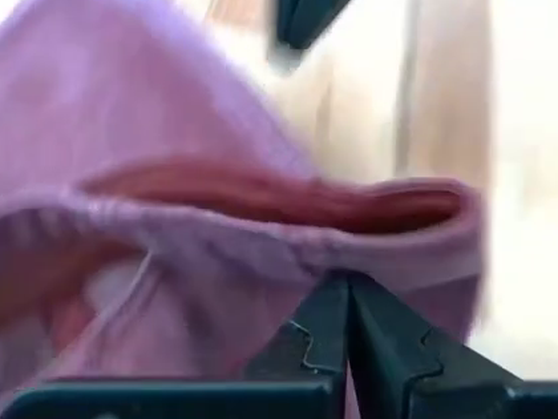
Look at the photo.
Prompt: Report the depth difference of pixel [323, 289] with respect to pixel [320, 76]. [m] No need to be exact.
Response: -0.09 meters

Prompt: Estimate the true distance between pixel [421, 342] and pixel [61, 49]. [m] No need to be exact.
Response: 0.17 meters

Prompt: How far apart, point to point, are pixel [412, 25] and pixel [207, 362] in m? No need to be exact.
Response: 0.17 meters

